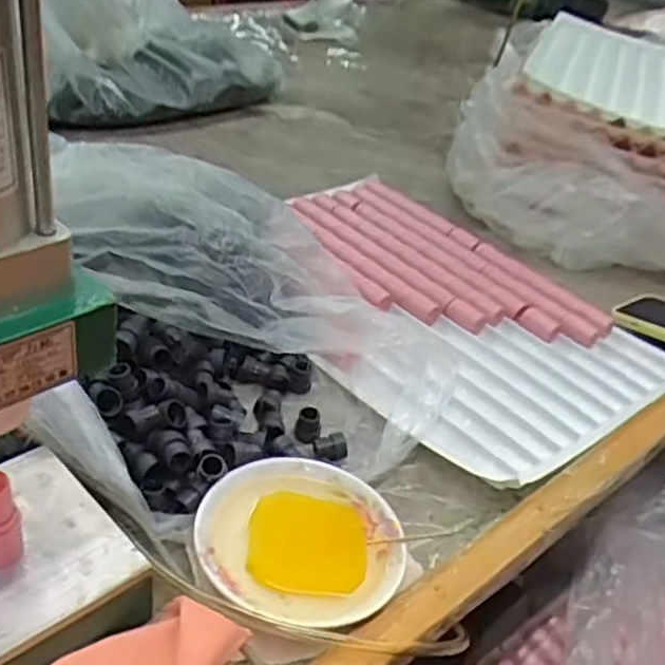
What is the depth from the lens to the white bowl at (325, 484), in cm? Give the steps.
Edge pixels: (194, 546), (406, 546)
True span across the view ≈ 14.0 cm
Span in the image = 406 − 194 = 212 px
Focal length ≈ 740 px
Distance from the camera = focal length × true span / span in the image = 740 × 14.0 / 212 = 48.9 cm
